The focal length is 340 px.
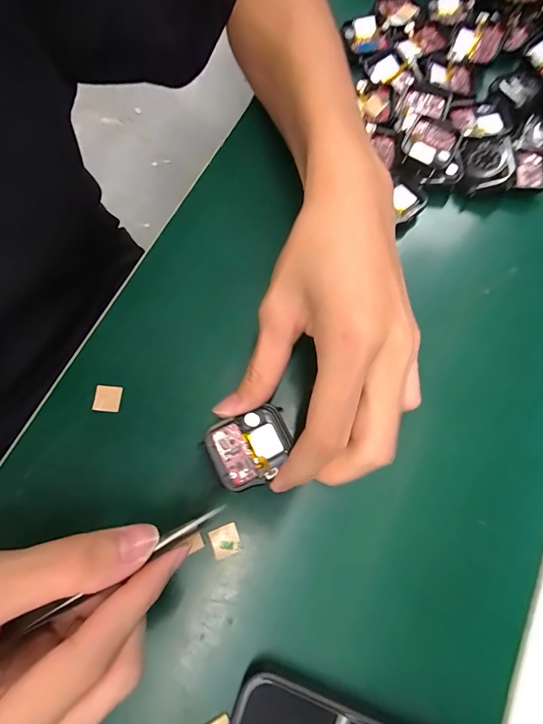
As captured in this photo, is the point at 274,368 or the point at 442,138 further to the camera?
the point at 442,138

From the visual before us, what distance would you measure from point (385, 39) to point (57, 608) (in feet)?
1.44

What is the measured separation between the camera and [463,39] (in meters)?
0.28

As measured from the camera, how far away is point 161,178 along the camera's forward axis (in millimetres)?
1364

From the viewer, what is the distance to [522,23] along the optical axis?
0.927 feet

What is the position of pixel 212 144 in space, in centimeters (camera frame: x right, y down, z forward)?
(-23.3, -86.3, 134.0)

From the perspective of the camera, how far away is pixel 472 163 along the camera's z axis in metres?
0.24

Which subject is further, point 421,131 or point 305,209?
point 421,131

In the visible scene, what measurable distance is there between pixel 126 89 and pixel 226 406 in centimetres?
147.4

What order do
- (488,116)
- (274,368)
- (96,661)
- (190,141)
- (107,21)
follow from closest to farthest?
1. (96,661)
2. (274,368)
3. (107,21)
4. (488,116)
5. (190,141)

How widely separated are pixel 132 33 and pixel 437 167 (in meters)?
0.22

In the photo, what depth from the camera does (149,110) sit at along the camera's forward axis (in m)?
1.23

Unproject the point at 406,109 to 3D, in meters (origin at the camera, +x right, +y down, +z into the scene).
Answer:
(0.103, -0.193, 0.258)

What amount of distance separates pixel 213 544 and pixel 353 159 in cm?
22.3

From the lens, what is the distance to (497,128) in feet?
0.83

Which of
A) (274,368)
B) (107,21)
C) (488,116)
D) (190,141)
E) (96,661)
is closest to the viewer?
(96,661)

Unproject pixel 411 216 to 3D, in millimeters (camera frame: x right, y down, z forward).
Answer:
(98, -101, 236)

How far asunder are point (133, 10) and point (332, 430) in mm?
276

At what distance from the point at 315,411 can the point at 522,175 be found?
0.24 meters

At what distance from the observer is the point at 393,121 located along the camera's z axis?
253mm

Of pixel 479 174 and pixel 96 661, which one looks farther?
pixel 479 174

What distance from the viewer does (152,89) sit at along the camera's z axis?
3.946 feet

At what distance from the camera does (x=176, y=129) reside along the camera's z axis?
1285 mm
